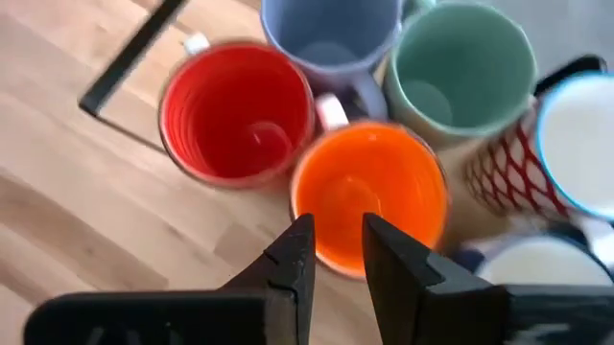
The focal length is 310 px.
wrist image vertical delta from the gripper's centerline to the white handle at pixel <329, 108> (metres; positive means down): -0.026
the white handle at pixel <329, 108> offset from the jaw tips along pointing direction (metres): 0.098
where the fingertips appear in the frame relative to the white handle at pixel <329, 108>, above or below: below
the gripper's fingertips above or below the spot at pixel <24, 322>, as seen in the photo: above
